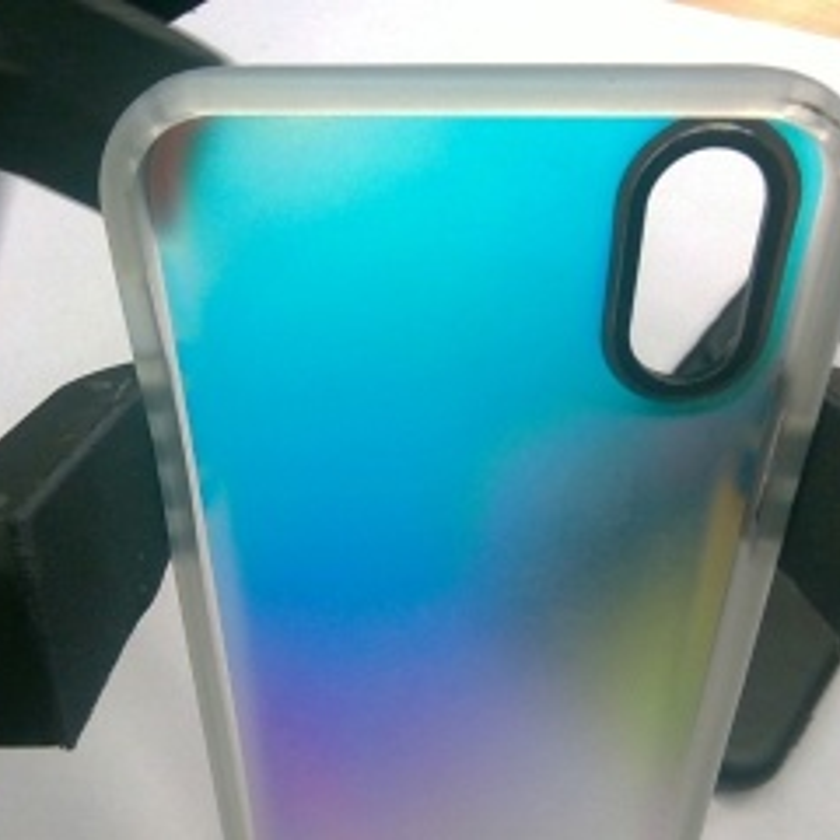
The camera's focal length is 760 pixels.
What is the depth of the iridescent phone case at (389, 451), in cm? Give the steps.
True span: about 6.9 cm
Edges: (155, 451), (806, 451)
Span in pixels = 806 - 155 = 651 px
Distance from the camera = focal length * true span / span in pixels = 760 * 6.9 / 651 = 8.1 cm
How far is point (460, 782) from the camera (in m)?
0.099
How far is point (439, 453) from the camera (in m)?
0.078
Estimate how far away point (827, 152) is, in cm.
6.7
